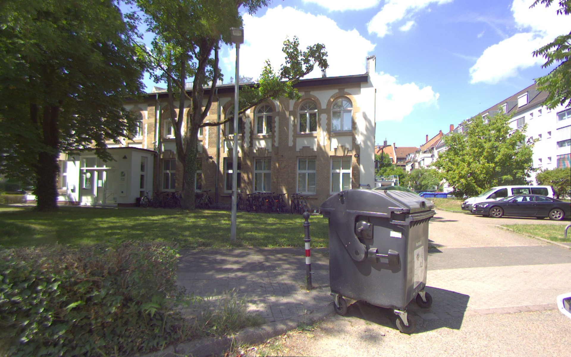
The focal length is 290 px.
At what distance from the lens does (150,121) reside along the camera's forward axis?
68.7ft

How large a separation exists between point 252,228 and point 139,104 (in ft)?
58.3

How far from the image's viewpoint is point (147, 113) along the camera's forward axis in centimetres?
2111

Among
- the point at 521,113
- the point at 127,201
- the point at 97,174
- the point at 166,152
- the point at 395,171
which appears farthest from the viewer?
the point at 395,171

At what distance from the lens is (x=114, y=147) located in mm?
19131

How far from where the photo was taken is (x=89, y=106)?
43.0ft

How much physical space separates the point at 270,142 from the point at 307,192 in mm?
3888

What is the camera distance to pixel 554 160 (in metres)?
35.2

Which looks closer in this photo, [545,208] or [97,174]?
[545,208]

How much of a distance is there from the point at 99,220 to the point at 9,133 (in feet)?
18.8

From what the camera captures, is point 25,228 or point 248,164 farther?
point 248,164

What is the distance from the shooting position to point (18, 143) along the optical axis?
1189cm

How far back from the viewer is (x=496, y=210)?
16598mm

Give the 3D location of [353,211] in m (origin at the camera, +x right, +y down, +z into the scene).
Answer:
(0.71, 0.32, 3.18)

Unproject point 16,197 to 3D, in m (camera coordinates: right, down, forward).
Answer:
(-22.38, 1.29, 24.13)

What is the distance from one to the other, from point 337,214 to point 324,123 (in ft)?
49.3

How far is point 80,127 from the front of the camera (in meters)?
12.7

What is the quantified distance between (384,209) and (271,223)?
6582mm

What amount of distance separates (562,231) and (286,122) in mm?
13570

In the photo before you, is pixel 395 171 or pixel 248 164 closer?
pixel 248 164

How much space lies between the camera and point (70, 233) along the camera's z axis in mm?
7193

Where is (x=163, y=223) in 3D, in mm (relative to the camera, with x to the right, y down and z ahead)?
(-3791, 1254, 8957)

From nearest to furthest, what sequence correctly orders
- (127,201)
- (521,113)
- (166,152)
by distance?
(127,201) < (166,152) < (521,113)
